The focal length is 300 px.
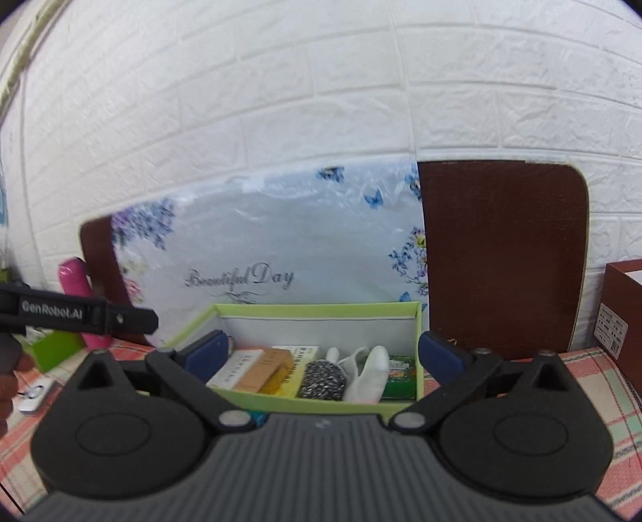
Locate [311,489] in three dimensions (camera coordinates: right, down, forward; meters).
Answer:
(-0.002, 0.037, 0.038)

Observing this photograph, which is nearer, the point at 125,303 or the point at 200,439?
the point at 200,439

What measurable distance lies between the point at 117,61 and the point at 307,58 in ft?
1.23

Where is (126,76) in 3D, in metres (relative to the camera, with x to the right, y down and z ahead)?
(-0.332, -0.313, 0.355)

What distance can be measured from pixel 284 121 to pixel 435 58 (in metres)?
0.19

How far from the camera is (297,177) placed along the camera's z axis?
0.32 meters

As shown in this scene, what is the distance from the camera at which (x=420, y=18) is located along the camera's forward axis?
0.800ft

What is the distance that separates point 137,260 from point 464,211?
468mm

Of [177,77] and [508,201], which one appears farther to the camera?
[177,77]

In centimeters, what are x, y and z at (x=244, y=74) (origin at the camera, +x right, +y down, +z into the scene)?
(-9.8, -23.5, 31.6)

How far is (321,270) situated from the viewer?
1.120ft

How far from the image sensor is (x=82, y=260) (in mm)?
466

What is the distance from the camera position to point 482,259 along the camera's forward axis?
0.955ft

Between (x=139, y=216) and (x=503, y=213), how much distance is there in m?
0.49

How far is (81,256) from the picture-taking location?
0.51 metres

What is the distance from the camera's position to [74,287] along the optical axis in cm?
42.8

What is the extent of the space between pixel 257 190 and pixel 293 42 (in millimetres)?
192

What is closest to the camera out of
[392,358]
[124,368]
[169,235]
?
[124,368]

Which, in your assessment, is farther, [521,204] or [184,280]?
[184,280]

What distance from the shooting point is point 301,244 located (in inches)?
13.35

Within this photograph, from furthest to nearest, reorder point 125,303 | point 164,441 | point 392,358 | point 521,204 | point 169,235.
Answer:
point 125,303 → point 169,235 → point 392,358 → point 521,204 → point 164,441

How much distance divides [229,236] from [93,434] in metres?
0.34

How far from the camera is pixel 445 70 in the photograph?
0.26m
